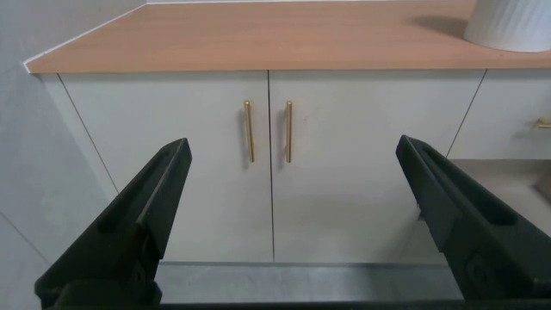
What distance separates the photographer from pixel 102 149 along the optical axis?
2.093 ft

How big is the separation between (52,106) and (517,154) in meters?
1.004

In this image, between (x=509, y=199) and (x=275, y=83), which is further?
(x=509, y=199)

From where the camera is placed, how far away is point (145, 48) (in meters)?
0.565

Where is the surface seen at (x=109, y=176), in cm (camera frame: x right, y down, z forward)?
(-40.0, 4.7, 68.9)

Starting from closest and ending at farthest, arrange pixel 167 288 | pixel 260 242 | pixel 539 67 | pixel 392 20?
pixel 539 67, pixel 392 20, pixel 260 242, pixel 167 288

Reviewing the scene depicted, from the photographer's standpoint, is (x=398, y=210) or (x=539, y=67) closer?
(x=539, y=67)

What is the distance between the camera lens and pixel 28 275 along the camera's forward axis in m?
0.527

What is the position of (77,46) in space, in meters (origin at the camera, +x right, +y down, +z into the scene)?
(-0.411, -0.232, 0.590)

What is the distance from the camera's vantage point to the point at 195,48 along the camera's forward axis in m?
0.557

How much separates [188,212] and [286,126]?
38.0cm

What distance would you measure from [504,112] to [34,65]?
90.8cm

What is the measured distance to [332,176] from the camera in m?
0.669

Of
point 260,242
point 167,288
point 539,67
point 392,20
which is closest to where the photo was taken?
point 539,67

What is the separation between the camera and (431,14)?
0.753 meters

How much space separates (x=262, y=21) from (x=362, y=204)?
538 millimetres

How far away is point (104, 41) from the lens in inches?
24.18

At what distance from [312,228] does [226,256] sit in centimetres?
29.7

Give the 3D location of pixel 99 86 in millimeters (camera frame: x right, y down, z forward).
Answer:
(-333, -136, 540)

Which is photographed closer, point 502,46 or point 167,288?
point 502,46

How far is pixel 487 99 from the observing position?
0.536 metres

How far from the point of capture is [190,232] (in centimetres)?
81.9

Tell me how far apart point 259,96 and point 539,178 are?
81.2cm
